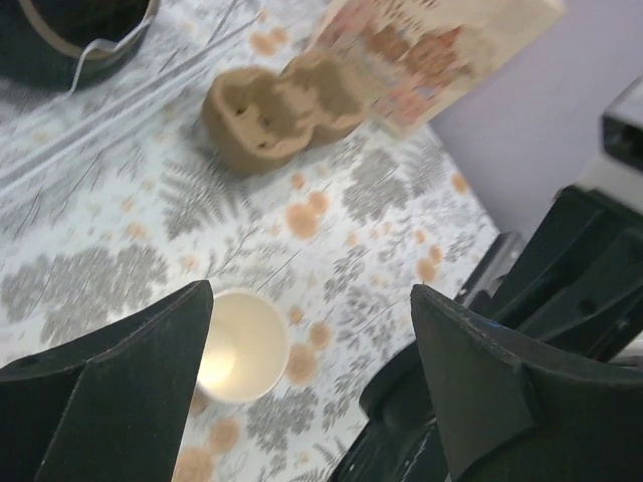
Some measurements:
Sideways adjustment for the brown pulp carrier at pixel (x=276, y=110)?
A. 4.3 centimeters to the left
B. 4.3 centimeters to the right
A.
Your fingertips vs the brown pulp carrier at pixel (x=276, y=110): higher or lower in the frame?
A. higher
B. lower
B.
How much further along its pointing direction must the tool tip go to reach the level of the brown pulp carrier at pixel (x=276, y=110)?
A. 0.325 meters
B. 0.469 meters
A.
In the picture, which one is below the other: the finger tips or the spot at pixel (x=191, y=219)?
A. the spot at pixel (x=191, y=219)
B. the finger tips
B.
